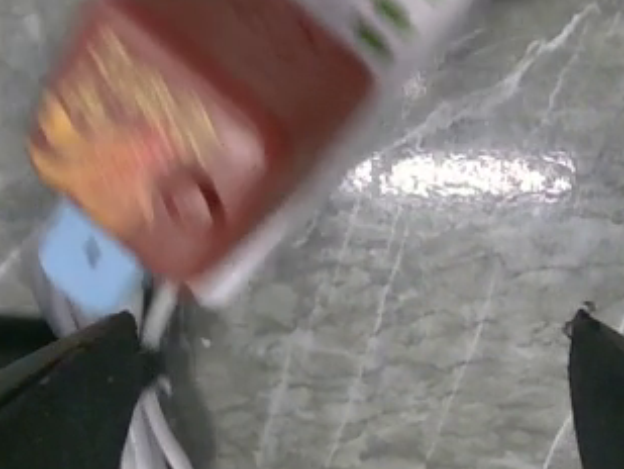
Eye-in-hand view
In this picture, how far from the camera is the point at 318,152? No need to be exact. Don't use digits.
nineteen centimetres
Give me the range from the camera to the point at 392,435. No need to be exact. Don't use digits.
thirty centimetres
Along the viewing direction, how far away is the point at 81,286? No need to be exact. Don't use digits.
twenty-three centimetres
